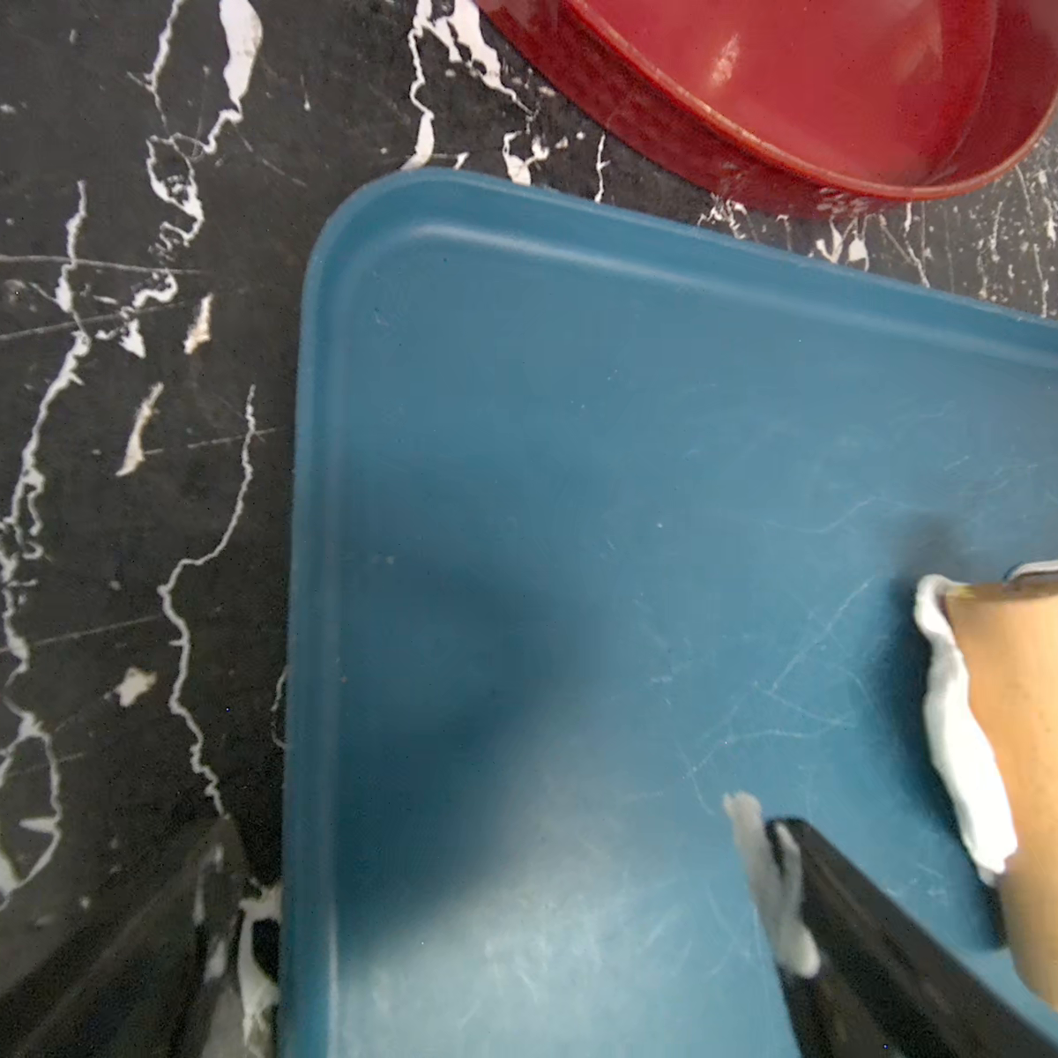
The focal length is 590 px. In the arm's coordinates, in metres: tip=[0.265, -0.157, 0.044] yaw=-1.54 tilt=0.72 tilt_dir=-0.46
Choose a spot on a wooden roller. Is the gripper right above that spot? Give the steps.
Wooden roller: pixel (1042, 779)
Going straight down, the gripper lands at: (447, 795)
Gap right in the picture ≈ 0.160 m
Gap up in the picture ≈ -0.007 m (as if seen from straight overhead; perspective puts the point's pixel above the landing spot)
Picture right, in the arm's axes = (cos(yaw), sin(yaw)) = (cos(-1.54), sin(-1.54)) = (0.031, -1.000)
Picture up, in the arm's axes = (-sin(yaw), cos(yaw)) = (1.000, 0.031)
Move = gap right × picture right + gap up × picture up = 0.160 × (0.031, -1.000) + (-0.007) × (1.000, 0.031) = (-0.002, -0.160) m
New position = tip + move = (0.265, -0.157) + (-0.002, -0.160) = (0.263, -0.317) m
Length of the move = √((-0.002)² + (-0.160)²) = 0.160 m
Lined up (within 0.02 m)? 0.160 ≥ 0.02, so no
